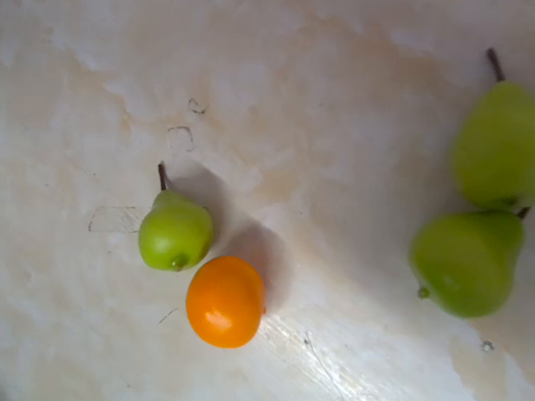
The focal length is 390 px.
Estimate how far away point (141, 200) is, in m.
0.184
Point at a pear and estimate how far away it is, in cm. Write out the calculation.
Pixel: (176, 231)
Edge pixels: (147, 213), (214, 233)
Span in the image = √((214 - 147)² + (233 - 213)²) = 70 px
True span ≈ 2.7 cm
Distance = focal length · true span / span in the image = 390 · 2.7 / 70 = 15.0 cm
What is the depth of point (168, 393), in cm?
18.9
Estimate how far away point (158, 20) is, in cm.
17.1
